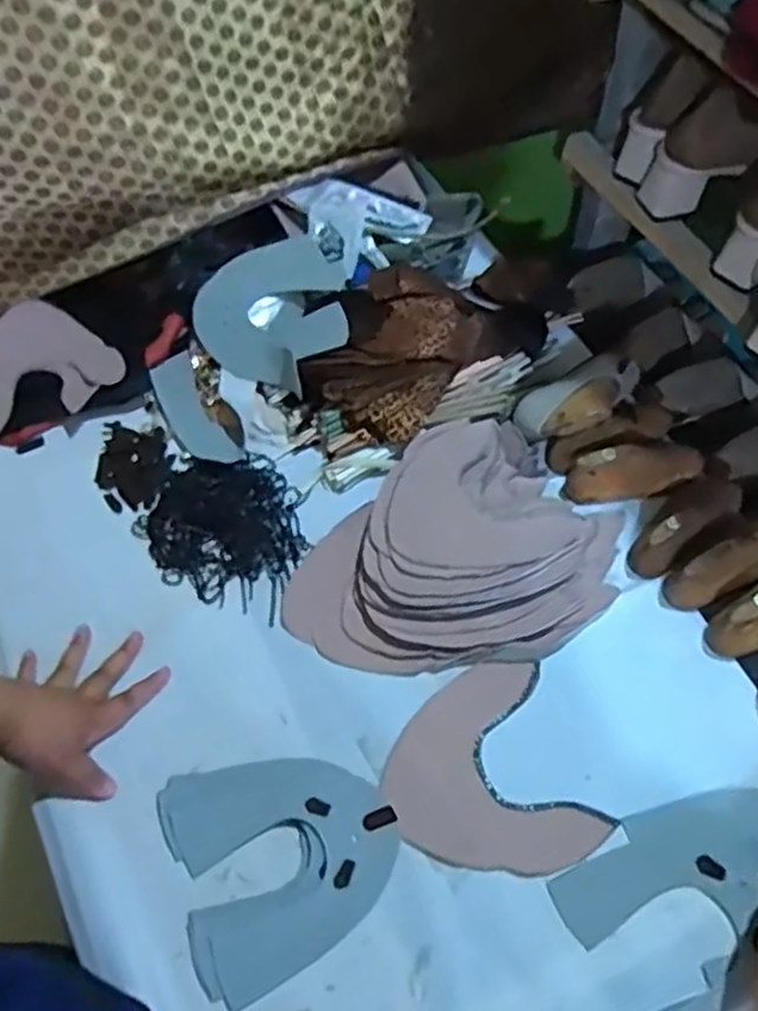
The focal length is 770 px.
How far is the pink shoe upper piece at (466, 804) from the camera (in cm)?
63.3
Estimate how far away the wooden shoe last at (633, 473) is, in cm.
75.2
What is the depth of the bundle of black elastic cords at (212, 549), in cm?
76.3
